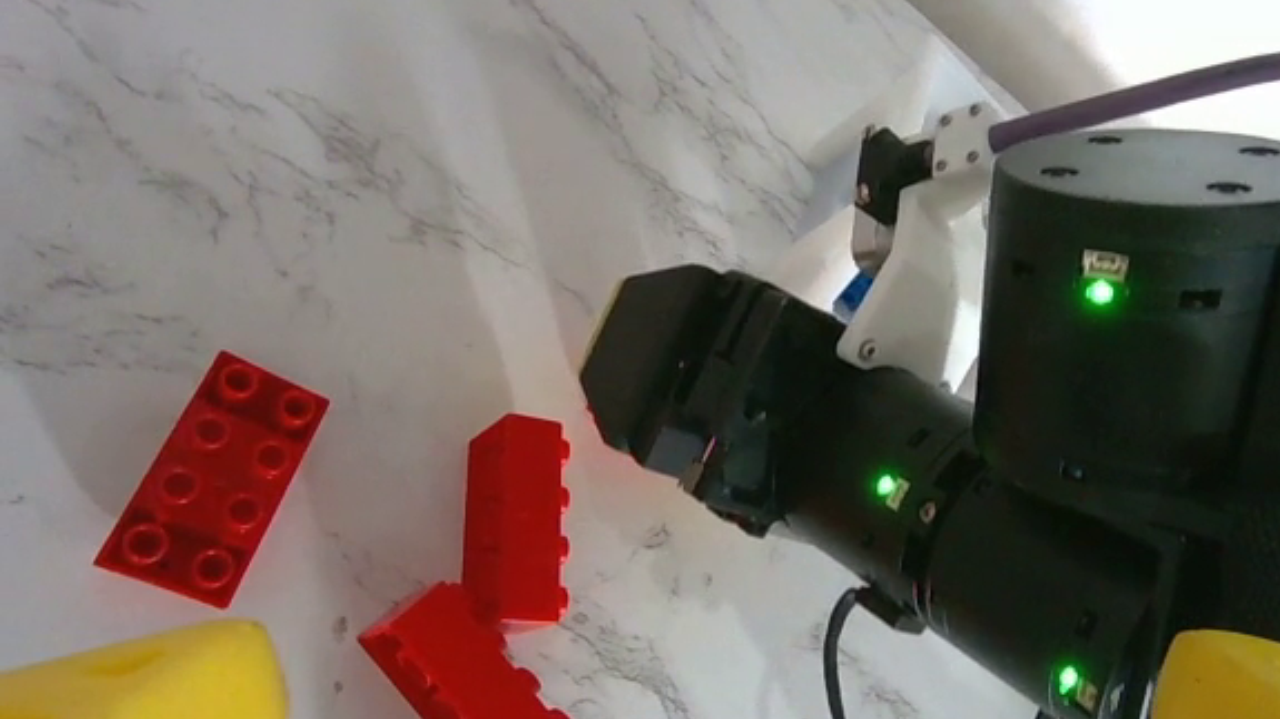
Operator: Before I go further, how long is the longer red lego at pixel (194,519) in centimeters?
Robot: 6.1 cm
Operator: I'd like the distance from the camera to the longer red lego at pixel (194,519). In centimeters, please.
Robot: 21.9 cm
